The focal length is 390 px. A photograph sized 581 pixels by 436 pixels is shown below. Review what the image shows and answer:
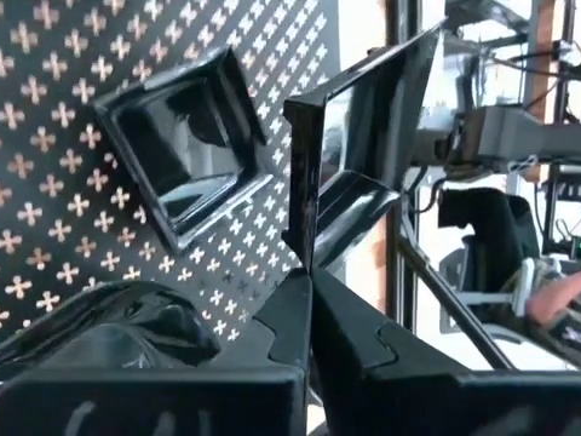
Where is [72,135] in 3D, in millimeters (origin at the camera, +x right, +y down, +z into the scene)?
(-77, -29, 136)

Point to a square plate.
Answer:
(364,158)

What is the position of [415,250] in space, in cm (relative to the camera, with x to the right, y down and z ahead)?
(18.6, 4.8, 59.1)

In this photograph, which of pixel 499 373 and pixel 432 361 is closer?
pixel 499 373

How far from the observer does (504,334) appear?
66.94 inches

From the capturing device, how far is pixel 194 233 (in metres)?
0.160

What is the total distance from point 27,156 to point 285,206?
0.412 ft

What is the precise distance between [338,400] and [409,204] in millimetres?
560

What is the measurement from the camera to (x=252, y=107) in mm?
175

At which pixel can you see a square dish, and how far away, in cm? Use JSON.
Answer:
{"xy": [184, 138], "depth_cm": 16.0}

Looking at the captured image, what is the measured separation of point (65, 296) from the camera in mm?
140

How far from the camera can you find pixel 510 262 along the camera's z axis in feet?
5.671

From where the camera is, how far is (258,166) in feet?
0.606

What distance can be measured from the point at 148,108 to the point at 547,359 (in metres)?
1.934

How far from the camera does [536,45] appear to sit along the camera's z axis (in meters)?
1.306

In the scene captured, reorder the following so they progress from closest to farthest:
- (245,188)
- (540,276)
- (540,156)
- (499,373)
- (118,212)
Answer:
(499,373)
(118,212)
(245,188)
(540,156)
(540,276)

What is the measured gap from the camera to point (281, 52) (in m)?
0.204

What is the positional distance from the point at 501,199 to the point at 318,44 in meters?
1.767

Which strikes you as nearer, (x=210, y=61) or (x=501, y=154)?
(x=210, y=61)
